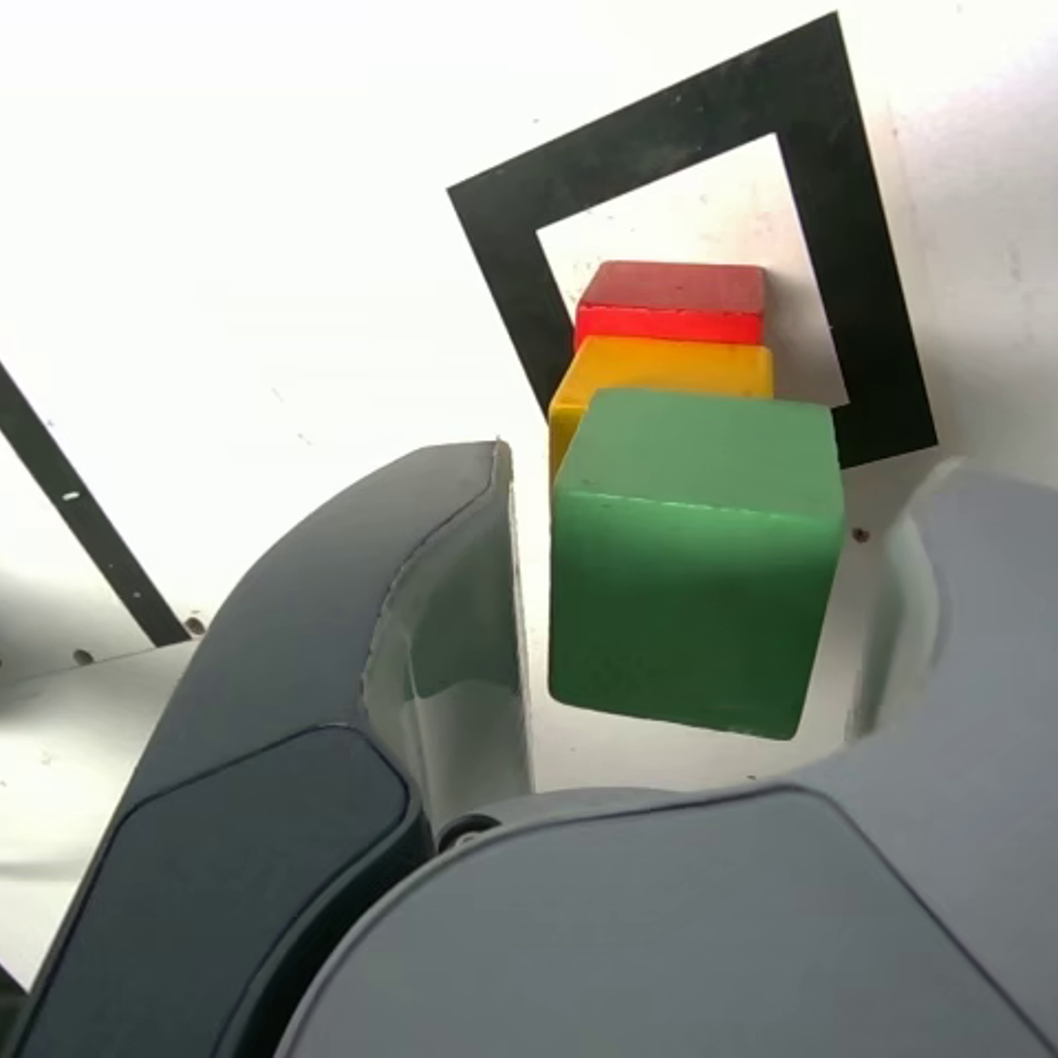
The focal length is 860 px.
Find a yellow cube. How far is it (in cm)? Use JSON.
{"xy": [609, 362], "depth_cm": 17.5}
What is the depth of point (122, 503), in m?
0.307
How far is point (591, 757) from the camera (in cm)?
31.1
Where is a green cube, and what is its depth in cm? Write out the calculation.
Location: (697, 505)
Edges: (552, 549), (833, 574)
Span in the image = sqrt((833 - 552)^2 + (574 - 549)^2) = 282 px
Physical span ≈ 3.7 cm
Depth = focal length * physical span / span in the image = 860 * 3.7 / 282 = 11.3 cm
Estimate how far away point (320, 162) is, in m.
0.227
